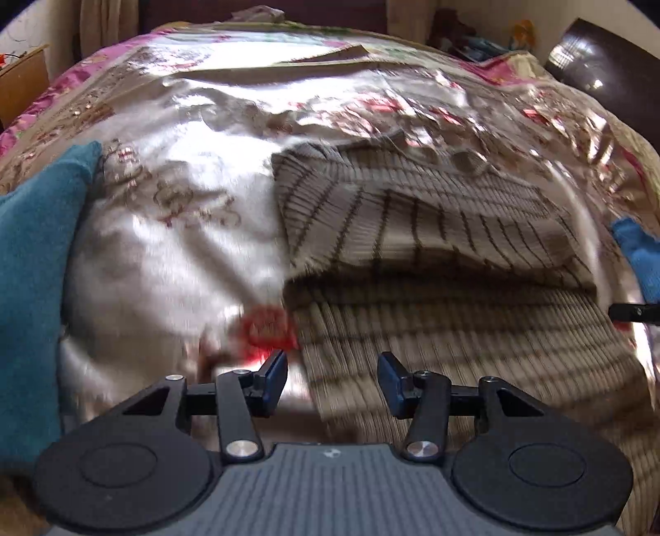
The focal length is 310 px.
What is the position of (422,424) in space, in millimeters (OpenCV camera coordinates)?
(23, 35, 70)

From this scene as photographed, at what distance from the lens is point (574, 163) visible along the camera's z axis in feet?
1.736

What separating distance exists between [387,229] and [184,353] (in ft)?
0.567

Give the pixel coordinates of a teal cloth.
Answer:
(37,268)

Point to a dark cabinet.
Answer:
(606, 70)

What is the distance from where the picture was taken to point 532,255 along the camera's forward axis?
0.259 m

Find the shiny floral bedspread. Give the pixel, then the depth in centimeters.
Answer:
[177,231], 22.1 centimeters

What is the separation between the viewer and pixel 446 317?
8.56 inches

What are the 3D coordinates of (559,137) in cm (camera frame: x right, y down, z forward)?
(62.1, -40.7, 59.7)

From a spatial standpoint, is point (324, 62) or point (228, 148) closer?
point (228, 148)

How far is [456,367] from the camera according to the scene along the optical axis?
0.620 ft

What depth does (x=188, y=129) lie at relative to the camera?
299 mm

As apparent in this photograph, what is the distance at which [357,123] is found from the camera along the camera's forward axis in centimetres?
37.8

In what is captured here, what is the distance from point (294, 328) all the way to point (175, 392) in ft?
0.406

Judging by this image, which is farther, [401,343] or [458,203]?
[458,203]

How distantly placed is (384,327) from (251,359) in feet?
0.294

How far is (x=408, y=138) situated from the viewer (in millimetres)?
381

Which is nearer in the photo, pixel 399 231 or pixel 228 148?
pixel 399 231

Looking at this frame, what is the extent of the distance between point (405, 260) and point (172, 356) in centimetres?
17.1

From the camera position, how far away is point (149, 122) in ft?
0.958
